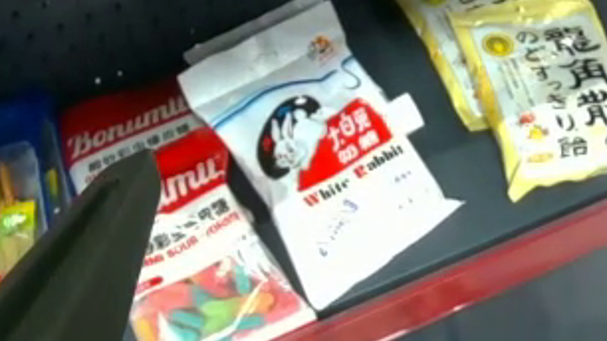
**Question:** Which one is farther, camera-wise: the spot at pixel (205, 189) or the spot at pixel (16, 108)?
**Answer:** the spot at pixel (16, 108)

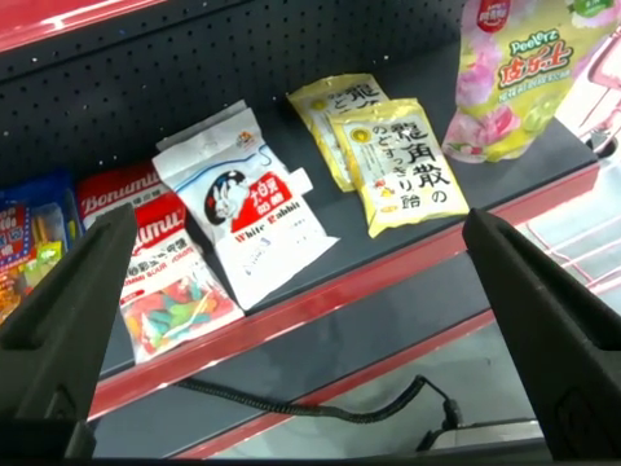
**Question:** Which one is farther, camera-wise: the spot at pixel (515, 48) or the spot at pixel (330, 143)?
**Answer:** the spot at pixel (330, 143)

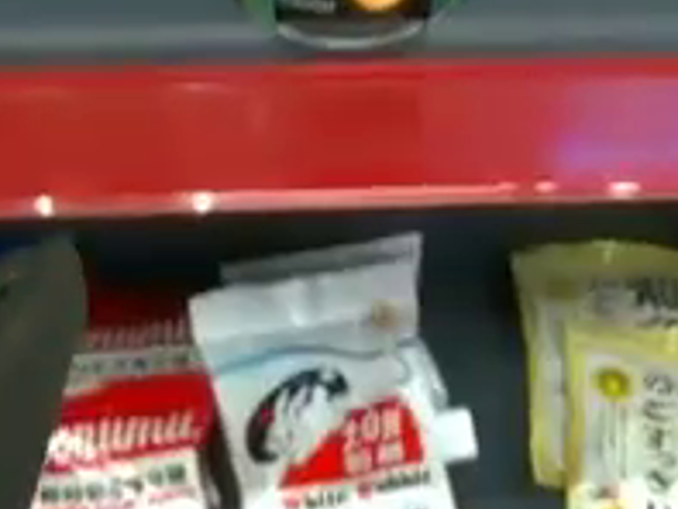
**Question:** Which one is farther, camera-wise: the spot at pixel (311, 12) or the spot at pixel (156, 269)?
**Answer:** the spot at pixel (156, 269)

